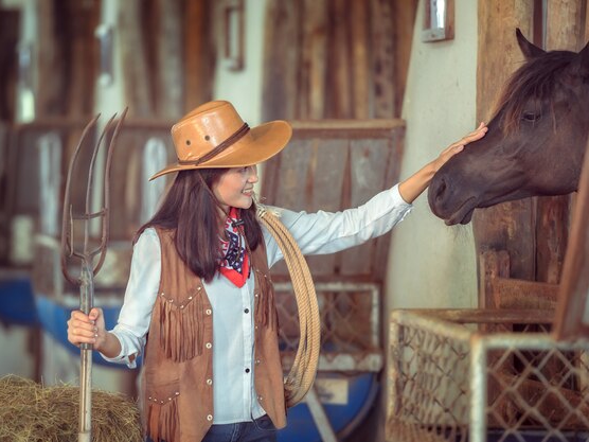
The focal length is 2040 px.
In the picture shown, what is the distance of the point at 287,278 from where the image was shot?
9.23 metres

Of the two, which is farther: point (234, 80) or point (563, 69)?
point (234, 80)

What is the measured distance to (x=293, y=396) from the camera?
5813 mm

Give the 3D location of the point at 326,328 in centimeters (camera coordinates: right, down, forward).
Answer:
(15, 50, 952)

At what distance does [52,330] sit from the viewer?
1297cm

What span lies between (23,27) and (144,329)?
17575 millimetres

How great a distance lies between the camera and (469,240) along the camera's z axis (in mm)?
7400

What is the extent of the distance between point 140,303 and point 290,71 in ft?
22.4

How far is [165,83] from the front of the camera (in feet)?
53.2

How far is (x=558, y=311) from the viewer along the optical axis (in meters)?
4.31

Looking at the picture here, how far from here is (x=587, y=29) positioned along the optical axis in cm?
657

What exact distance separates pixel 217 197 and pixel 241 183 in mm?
92

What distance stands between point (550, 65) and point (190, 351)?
4.30 ft

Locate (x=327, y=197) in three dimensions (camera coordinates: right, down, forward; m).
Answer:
(0.15, -0.11, 9.22)

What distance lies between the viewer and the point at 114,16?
56.1 feet

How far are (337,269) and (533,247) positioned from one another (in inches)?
104

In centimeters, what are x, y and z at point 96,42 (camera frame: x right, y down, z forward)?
(-196, -177, 2026)

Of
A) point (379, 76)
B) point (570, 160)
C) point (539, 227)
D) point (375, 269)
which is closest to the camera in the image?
point (570, 160)

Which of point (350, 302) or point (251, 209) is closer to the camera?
point (251, 209)

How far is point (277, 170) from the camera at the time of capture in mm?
9123

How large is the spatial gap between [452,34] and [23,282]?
33.7 ft

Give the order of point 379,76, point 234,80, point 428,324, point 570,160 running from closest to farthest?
1. point 428,324
2. point 570,160
3. point 379,76
4. point 234,80
